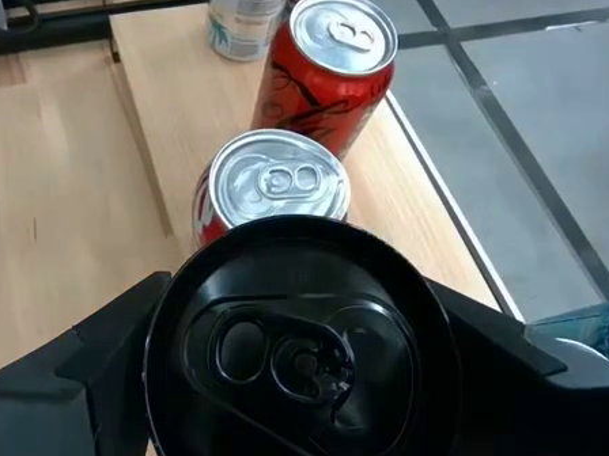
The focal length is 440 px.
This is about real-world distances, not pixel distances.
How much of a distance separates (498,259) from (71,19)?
1.34 m

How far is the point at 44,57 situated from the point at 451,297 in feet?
1.33

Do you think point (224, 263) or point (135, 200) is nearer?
point (224, 263)

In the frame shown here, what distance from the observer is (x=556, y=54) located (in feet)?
6.17

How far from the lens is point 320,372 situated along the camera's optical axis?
0.263ft

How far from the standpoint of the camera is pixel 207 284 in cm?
8.5

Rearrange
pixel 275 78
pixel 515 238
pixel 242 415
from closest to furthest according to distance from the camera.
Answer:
pixel 242 415 < pixel 275 78 < pixel 515 238

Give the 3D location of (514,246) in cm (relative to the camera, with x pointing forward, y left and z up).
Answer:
(144.8, -64.1, -5.5)

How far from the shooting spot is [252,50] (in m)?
0.34

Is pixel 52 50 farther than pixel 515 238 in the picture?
No

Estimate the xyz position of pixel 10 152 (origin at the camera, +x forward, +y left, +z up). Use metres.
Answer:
(0.318, 0.230, 0.059)

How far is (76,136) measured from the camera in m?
0.34

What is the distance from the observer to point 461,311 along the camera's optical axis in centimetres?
8.5

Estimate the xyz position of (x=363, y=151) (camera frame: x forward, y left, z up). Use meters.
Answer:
(0.345, -0.044, 0.059)

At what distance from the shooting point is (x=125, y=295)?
0.286ft

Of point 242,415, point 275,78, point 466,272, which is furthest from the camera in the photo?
point 466,272

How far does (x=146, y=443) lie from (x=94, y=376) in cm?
3.1

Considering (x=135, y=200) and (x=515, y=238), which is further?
(x=515, y=238)

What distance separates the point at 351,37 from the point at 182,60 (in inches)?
6.91

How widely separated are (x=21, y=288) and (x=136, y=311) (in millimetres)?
263

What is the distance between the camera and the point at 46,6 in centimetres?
36.6

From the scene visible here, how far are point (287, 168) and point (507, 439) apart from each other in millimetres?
123

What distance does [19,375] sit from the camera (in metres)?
0.06
